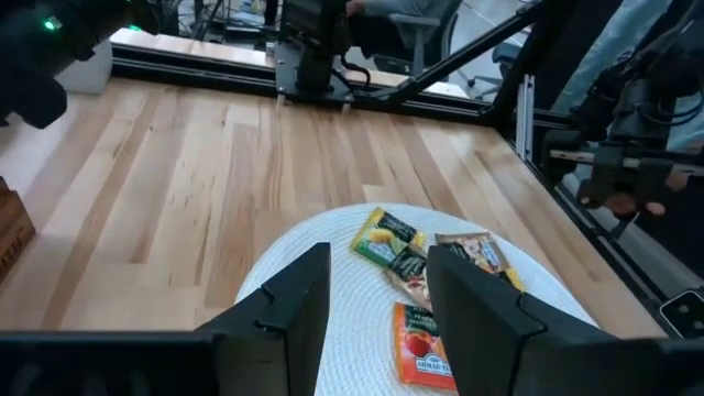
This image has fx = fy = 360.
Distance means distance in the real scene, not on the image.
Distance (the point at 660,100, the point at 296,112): 18 inches
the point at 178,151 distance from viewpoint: 17 inches
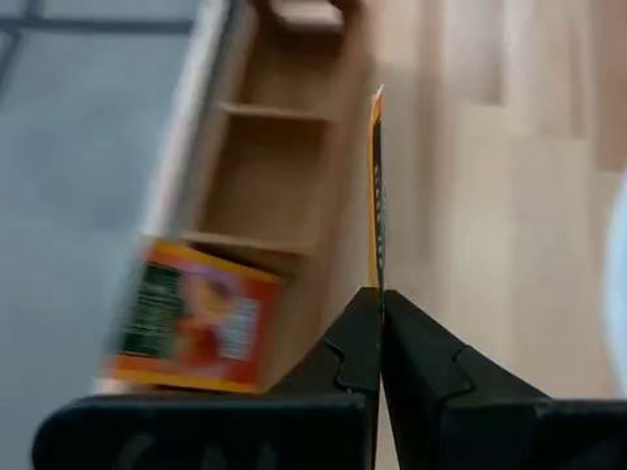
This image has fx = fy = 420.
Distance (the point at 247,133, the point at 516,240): 7 inches
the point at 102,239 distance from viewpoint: 49 inches
